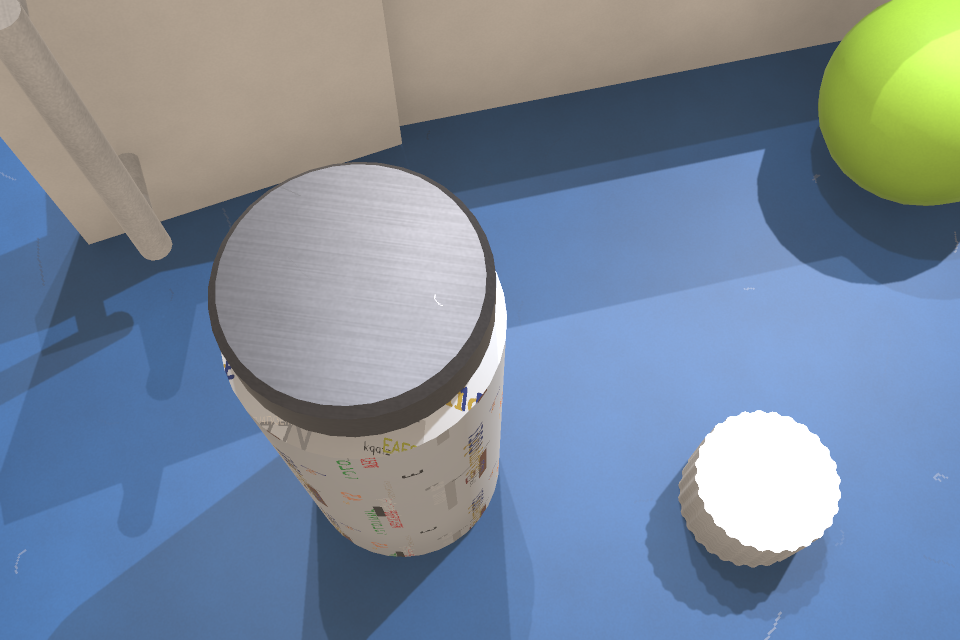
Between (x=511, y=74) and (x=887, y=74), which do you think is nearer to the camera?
(x=887, y=74)

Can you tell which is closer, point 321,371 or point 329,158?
point 321,371

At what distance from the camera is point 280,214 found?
0.598 ft

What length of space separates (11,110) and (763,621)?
0.28 meters

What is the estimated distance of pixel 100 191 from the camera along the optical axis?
10.32 inches

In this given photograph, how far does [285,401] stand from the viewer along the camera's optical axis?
16.7 centimetres

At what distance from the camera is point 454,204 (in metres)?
0.18

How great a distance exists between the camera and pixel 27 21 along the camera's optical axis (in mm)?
207

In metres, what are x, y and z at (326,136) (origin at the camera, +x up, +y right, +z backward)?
(0.069, -0.057, -0.334)

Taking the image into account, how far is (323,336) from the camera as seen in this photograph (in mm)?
171

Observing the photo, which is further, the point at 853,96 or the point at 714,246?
the point at 714,246

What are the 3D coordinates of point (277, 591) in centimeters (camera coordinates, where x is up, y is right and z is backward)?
(-8.7, -6.5, -28.7)

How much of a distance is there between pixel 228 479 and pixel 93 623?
6.0cm

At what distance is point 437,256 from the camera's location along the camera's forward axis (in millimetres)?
178

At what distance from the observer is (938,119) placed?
0.29 meters

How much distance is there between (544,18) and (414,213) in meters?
0.17

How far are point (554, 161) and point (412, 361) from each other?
8.02 inches
